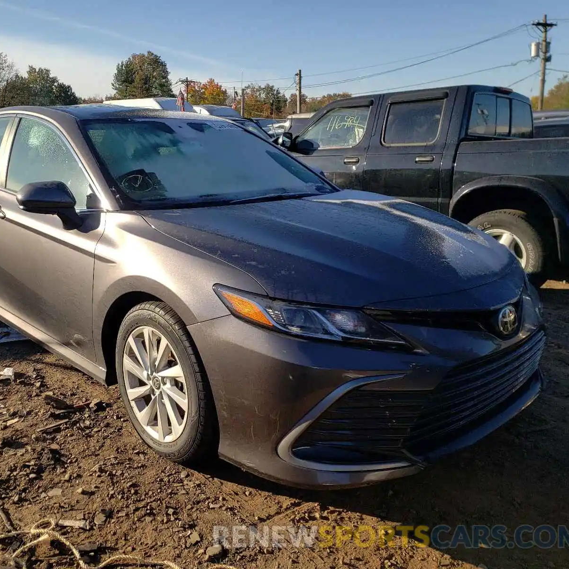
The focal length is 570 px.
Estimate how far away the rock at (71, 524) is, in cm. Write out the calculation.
Edges: (57, 521), (89, 526)
Physical size ≈ 12.7 cm
Apparent size = √((89 − 57)² + (526 − 521)²) = 32 px
Depth = focal length × physical size ÷ apparent size = 570 × 12.7 ÷ 32 = 226.2 cm
